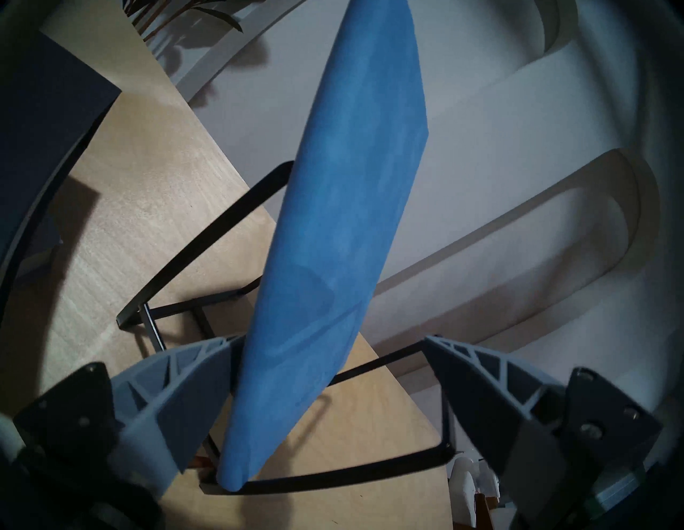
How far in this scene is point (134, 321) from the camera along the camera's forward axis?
0.451 ft

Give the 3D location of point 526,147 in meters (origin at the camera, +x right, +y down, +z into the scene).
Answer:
(0.780, -0.485, 0.961)

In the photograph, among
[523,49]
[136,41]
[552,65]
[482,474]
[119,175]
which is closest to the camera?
[119,175]

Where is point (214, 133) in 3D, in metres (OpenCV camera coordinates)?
(-0.638, -0.677, 1.255)

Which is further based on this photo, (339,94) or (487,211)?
(487,211)

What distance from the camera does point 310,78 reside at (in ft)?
3.648

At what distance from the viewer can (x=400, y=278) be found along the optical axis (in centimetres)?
147.1

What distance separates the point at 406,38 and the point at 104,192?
0.686ft

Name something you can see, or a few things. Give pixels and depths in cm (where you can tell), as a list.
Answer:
- thin blue notebook [344, 229]: 9.5 cm
- black wire rack [202, 301]

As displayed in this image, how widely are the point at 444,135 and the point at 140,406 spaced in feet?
3.906

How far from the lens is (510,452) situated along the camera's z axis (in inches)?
2.53

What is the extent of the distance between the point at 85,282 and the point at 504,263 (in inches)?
64.31

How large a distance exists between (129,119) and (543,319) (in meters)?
1.889

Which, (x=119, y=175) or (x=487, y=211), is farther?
(x=487, y=211)

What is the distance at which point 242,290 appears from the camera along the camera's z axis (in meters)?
0.235

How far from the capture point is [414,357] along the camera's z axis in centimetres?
166.8

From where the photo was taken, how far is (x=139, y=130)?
21.5cm

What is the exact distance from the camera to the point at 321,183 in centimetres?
7.0
